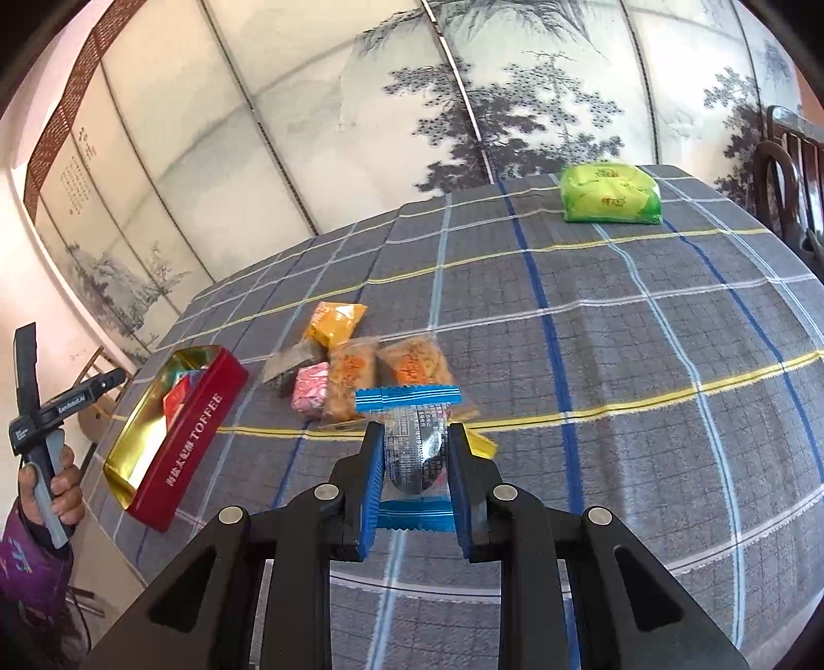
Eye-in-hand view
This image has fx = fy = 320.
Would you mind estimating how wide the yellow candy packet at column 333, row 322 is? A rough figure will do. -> 5 cm
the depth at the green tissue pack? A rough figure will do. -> 31 cm
